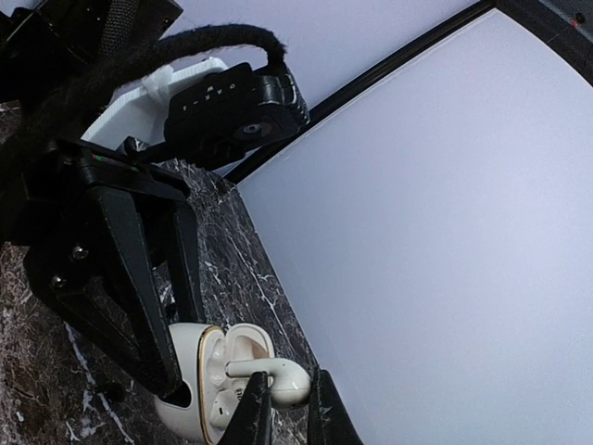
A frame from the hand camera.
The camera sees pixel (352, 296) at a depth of 665 mm.
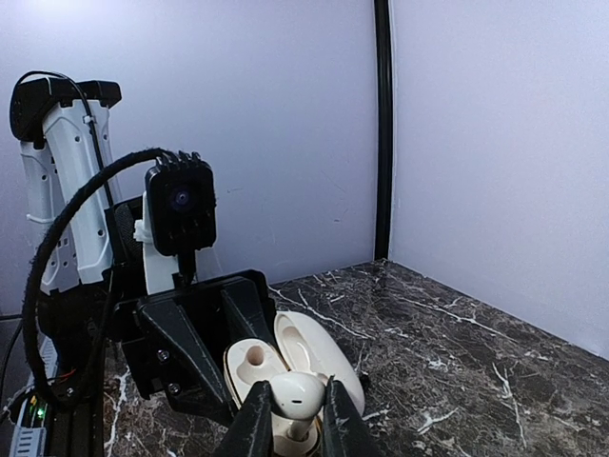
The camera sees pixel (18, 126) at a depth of 254 mm.
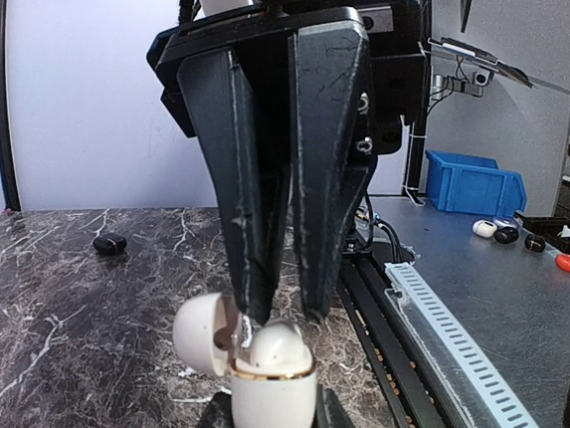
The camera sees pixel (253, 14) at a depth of 102 mm.
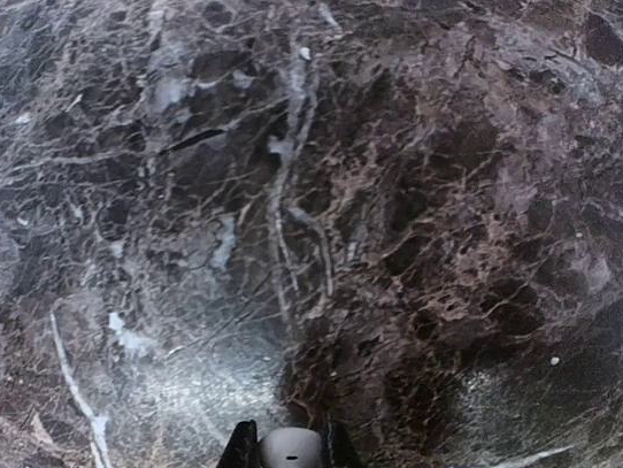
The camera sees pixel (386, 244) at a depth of 102 mm.
